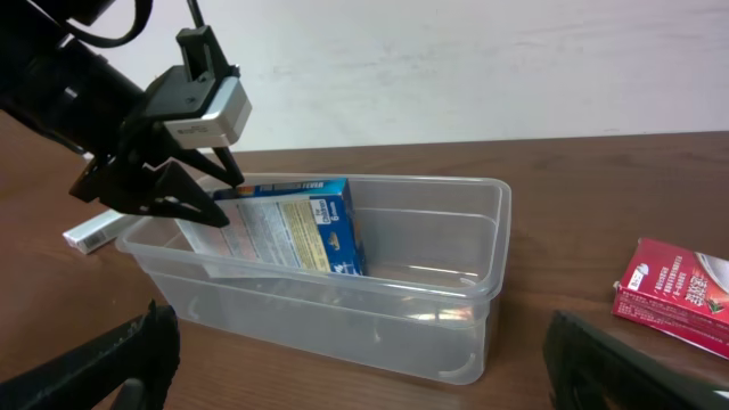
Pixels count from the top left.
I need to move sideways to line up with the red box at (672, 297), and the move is 208 mm right.
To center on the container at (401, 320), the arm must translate right.
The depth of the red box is 245 mm.
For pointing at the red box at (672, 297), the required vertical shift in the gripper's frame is down.
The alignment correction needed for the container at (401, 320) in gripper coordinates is 25 mm right and 91 mm down.
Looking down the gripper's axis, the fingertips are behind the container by 108 mm.
